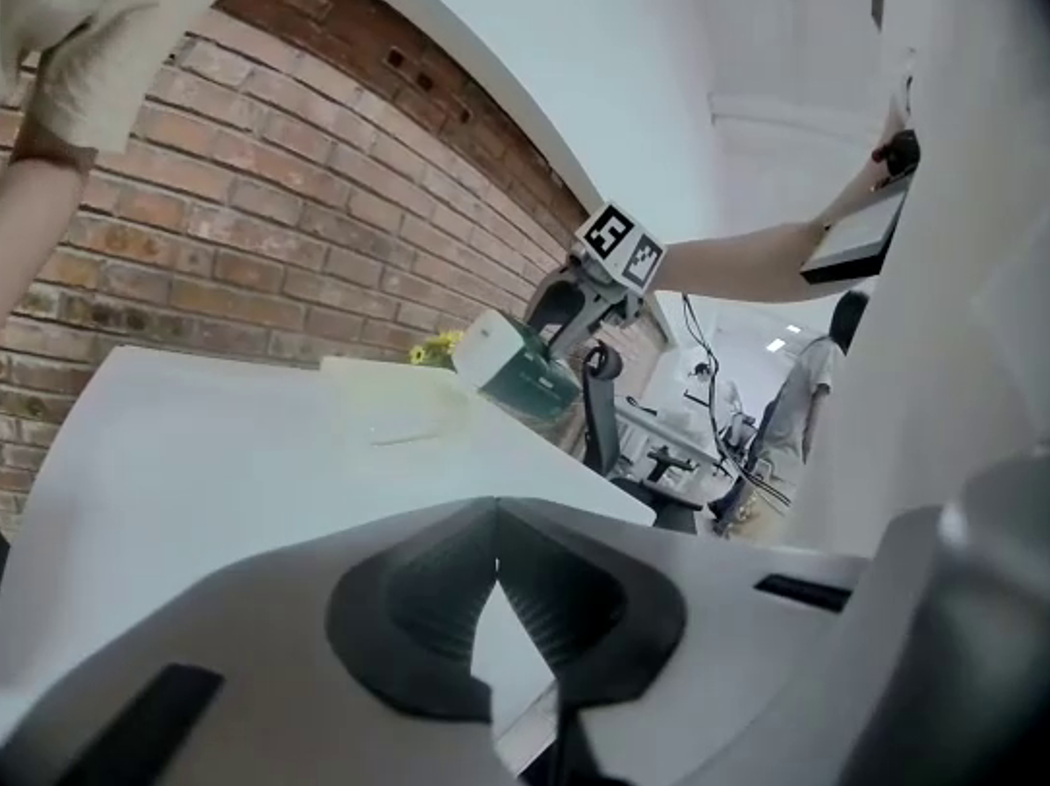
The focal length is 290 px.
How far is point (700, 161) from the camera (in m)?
1.414
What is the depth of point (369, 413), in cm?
30.3
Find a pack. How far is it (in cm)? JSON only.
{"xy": [516, 370], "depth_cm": 30.4}
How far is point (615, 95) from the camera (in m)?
0.654
